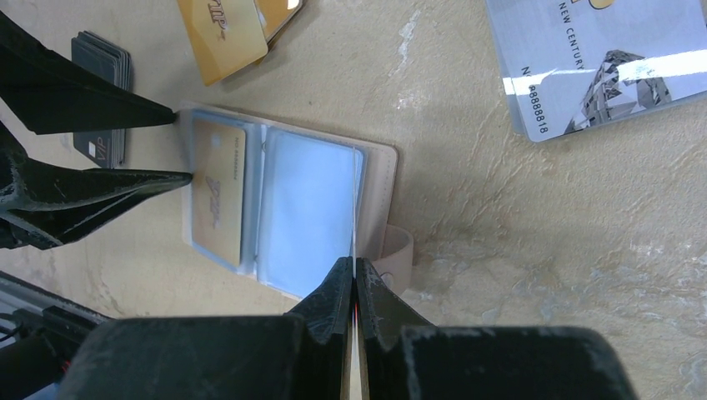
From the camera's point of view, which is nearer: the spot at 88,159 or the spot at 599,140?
The spot at 599,140.
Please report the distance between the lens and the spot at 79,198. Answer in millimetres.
Around 163 millimetres.
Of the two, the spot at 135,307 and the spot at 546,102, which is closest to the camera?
The spot at 546,102.
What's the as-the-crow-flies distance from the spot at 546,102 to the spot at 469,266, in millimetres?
Around 82 millimetres.
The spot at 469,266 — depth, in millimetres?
Around 175 millimetres.
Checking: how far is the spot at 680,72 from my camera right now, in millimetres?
Around 111 millimetres.
